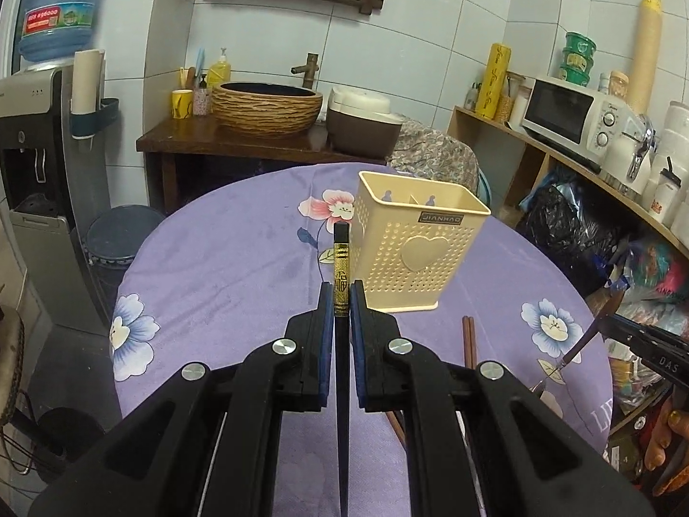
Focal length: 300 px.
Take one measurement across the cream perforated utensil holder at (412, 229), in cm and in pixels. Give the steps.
Real size ≈ 16.6 cm
Edge pixels: (406, 311), (426, 179)
Size in pixels = √((426 − 406)² + (311 − 179)²) = 134 px
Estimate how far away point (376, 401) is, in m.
0.064
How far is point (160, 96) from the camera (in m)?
0.838
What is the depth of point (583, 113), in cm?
71.2
